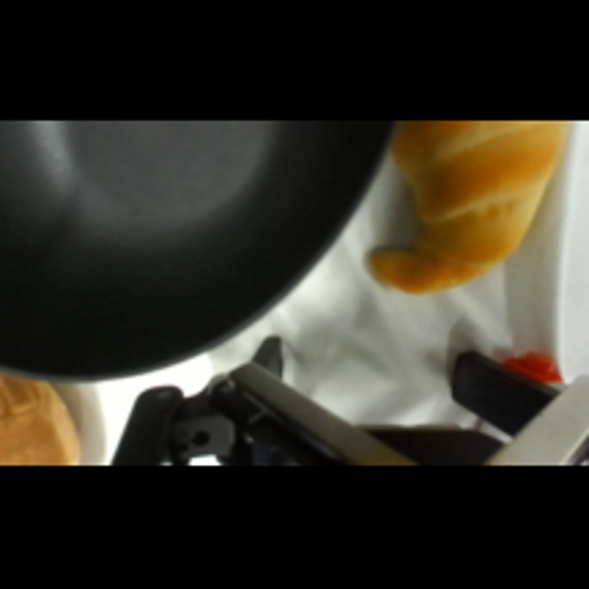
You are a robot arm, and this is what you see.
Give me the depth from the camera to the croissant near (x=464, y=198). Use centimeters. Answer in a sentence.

From the lens, the croissant near (x=464, y=198) is about 11.1 centimeters away.

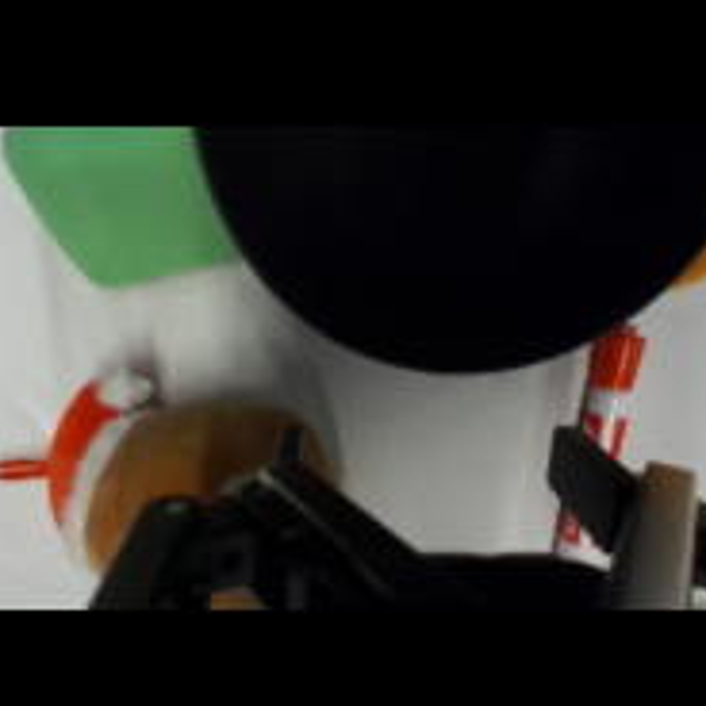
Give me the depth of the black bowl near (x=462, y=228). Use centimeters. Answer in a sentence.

From the lens, the black bowl near (x=462, y=228) is about 21.3 centimeters away.

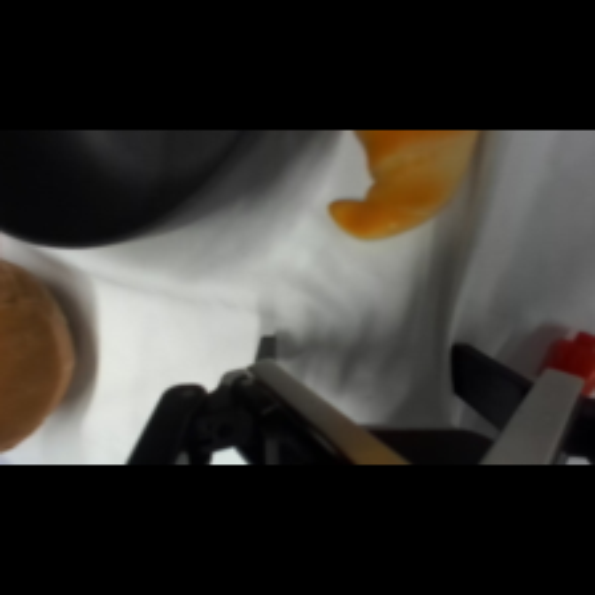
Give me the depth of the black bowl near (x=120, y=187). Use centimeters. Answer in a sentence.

From the lens, the black bowl near (x=120, y=187) is about 16.8 centimeters away.

